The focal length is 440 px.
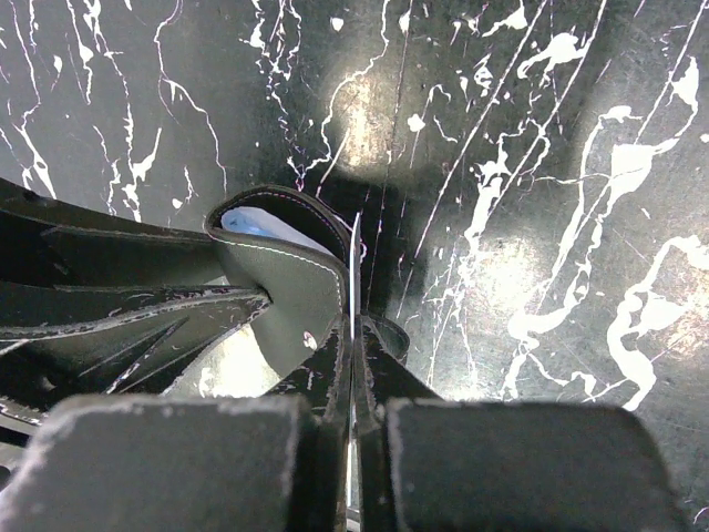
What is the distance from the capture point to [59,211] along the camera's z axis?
154 mm

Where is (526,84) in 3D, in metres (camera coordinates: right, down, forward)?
(0.060, -0.067, 0.155)

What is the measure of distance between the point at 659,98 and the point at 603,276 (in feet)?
0.221

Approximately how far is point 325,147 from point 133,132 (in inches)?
4.23

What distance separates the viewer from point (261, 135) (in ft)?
0.650

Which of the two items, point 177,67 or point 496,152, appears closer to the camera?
point 496,152

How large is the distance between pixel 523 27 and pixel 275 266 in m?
0.120

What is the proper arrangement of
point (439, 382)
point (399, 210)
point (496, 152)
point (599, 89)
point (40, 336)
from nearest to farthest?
point (40, 336) < point (599, 89) < point (496, 152) < point (399, 210) < point (439, 382)

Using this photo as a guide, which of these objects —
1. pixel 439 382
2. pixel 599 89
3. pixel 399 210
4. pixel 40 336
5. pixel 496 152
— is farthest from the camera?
pixel 439 382

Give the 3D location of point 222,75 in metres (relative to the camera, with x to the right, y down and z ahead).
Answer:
(-0.061, -0.087, 0.192)

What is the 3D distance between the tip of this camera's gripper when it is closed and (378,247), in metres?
0.063

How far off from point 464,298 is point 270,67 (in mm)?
132

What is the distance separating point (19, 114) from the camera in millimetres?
243

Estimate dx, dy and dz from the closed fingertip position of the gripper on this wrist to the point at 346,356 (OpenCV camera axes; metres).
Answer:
(-0.001, 0.001, -0.044)

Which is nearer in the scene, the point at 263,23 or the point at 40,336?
the point at 40,336

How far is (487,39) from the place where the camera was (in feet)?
0.501

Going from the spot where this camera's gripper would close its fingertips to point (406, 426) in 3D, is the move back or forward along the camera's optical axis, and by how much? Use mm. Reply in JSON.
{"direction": "back", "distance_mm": 116}

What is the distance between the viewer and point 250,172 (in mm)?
209

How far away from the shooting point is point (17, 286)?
121 millimetres

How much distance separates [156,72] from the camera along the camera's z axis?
0.664ft

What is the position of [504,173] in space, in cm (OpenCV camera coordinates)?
(5.7, -3.8, 17.0)

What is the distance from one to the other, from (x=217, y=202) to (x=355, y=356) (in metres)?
0.149

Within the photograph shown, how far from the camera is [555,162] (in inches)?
6.39

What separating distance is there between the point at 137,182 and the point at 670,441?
29.4cm

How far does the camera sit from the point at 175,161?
221 mm

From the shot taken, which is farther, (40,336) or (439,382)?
(439,382)

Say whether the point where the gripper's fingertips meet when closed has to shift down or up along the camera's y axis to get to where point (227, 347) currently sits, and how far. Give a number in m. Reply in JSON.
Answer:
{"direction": "down", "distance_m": 0.028}
